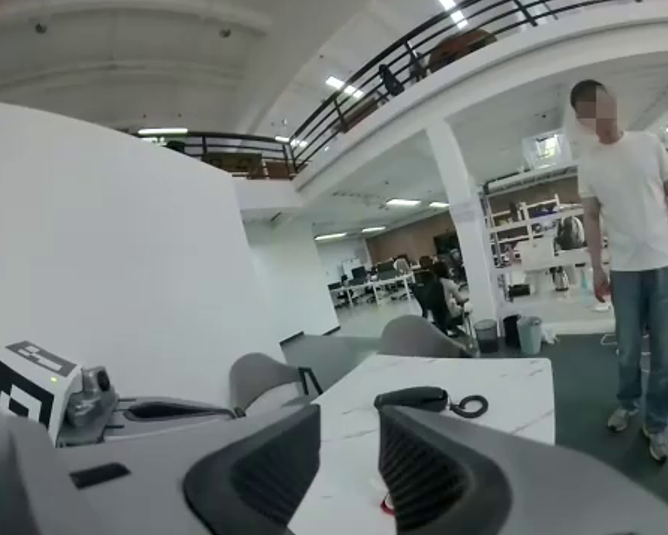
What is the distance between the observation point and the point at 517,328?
65.82 inches

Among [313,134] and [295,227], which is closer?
[313,134]

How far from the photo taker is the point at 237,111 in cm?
439.6

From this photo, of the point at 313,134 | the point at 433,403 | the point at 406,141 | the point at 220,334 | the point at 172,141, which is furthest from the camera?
the point at 313,134

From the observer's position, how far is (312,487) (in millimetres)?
337

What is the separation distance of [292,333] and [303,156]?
3479mm

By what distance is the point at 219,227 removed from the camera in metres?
1.395

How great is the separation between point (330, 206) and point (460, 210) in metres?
2.910

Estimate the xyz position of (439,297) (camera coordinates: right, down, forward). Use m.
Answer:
(1.311, 0.353, 2.604)

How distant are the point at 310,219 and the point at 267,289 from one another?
1.986 metres

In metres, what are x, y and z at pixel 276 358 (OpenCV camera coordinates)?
(-0.413, 0.635, 1.477)

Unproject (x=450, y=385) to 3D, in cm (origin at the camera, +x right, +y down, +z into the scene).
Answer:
(34.2, 34.3, 55.6)

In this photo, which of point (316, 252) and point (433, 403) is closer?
point (433, 403)

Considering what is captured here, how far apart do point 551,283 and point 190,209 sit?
337.0 centimetres

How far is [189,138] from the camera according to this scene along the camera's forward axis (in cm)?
303.1

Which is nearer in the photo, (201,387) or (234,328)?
(201,387)

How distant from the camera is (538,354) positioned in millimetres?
1418

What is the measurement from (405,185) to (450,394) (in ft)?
15.063

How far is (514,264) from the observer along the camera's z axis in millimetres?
1930

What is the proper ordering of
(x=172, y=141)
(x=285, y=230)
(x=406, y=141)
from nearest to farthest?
(x=406, y=141)
(x=172, y=141)
(x=285, y=230)

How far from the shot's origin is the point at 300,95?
379.8cm

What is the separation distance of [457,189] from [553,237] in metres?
1.022

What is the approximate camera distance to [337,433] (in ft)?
1.636
